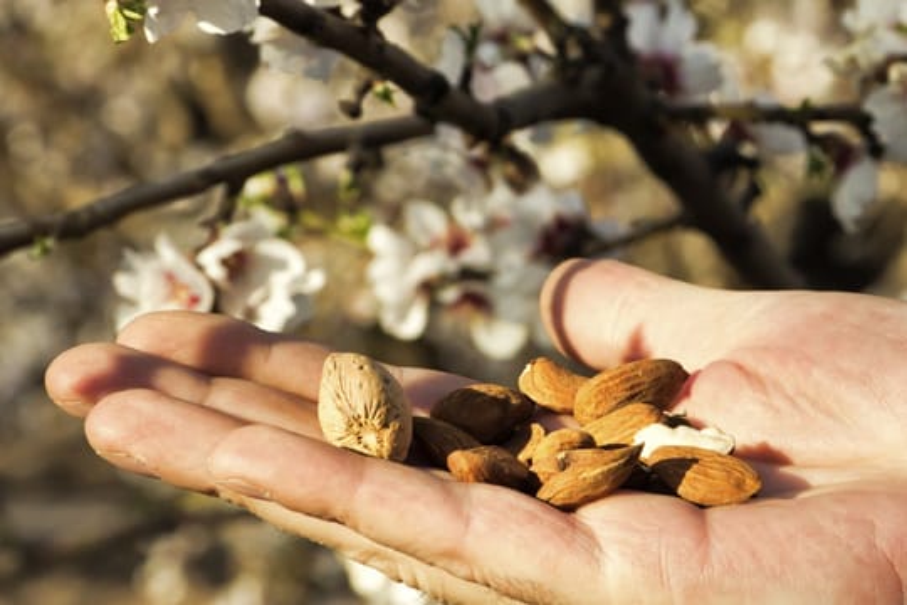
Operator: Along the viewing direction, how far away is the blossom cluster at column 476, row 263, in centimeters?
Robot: 47.1
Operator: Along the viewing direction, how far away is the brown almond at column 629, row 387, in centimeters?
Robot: 37.0
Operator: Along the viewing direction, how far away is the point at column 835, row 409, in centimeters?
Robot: 36.6
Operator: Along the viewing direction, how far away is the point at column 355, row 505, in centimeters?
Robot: 30.8
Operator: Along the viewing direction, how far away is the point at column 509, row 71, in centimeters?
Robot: 44.4
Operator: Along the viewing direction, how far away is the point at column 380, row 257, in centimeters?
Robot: 46.7
